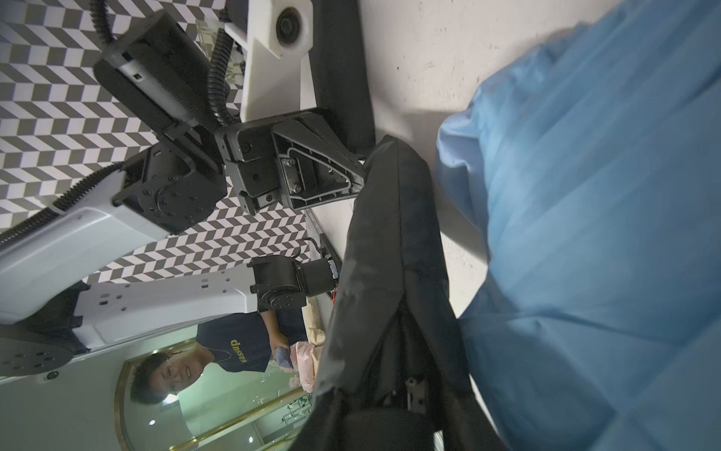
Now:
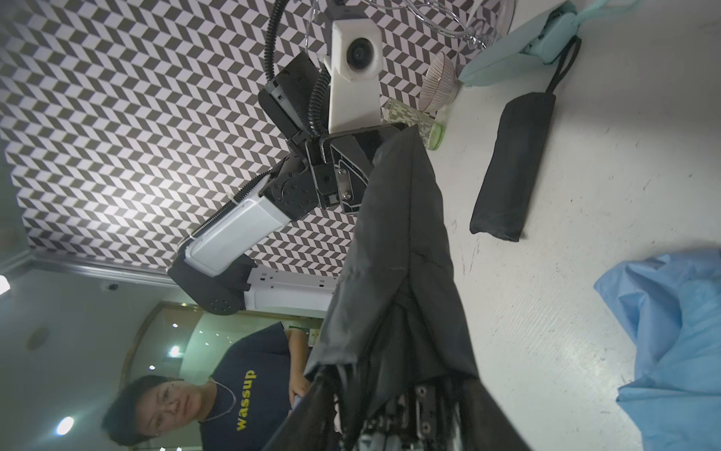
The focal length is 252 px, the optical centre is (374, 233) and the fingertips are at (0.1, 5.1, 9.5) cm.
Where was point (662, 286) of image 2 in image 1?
[479, 139]
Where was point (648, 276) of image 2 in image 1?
[462, 133]
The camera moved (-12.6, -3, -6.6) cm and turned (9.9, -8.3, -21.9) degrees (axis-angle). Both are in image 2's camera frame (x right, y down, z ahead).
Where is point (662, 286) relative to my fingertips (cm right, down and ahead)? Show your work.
Same point in image 1: (479, 139)
Lens distortion: small
With the camera's turn undone = (479, 139) rotated by (-9.9, 8.3, 21.9) degrees = (541, 234)
Shift in x = 541 - 662 = -121 px
Pixels from centre = 541 - 374 = 167 px
Depth = (focal length * move right - pixels from centre * move ahead) / shift = (252 * (-12.6) - 167 * (-6.6)) / (-121) = (-3175.2 - (-1102.2)) / (-121) = -2073 / (-121) = 17.1 cm
Right of the camera ≈ 19.6 cm
Down from the camera ≈ 3.3 cm
From the fingertips = (right, down, depth) - fingertips = (19.6, 3.3, 17.1) - (0.1, 5.1, 9.5) = (19.5, -1.8, 7.6) cm
Between the fingers? no
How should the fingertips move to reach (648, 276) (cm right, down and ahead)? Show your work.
Same point in image 1: (462, 133)
Lens distortion: small
With the camera's turn undone = (462, 133) rotated by (-9.9, 8.3, 21.9) degrees = (525, 222)
Shift in x = 525 - 648 = -123 px
Pixels from centre = 525 - 374 = 151 px
Depth = (focal length * move right - pixels from centre * move ahead) / shift = (252 * (-12.6) - 151 * (-6.6)) / (-123) = (-3175.2 - (-996.6)) / (-123) = -2178.6 / (-123) = 17.7 cm
Right of the camera ≈ 19.2 cm
Down from the camera ≈ 2.8 cm
From the fingertips = (right, down, depth) - fingertips = (19.2, 2.8, 17.7) - (0.1, 5.1, 9.5) = (19.1, -2.3, 8.2) cm
Between the fingers? no
